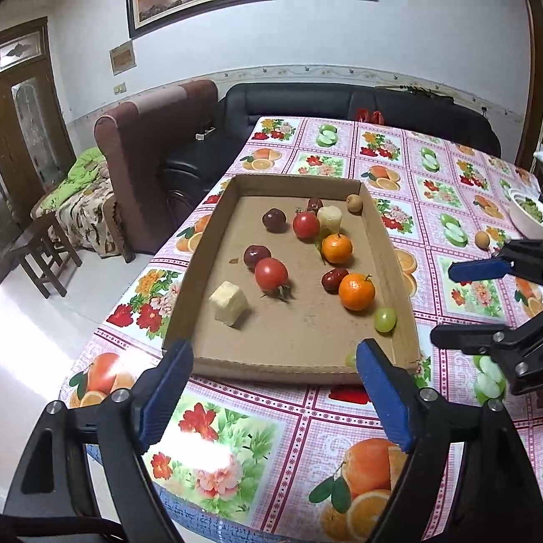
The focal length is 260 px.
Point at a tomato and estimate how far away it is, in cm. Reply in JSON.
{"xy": [306, 225], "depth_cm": 30.0}
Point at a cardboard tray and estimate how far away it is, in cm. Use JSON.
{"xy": [302, 340], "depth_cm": 22.4}
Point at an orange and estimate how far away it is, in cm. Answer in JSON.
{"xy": [355, 291], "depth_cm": 22.7}
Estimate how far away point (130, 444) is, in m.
0.050
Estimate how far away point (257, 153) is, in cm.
50.7
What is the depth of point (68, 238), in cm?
154.1
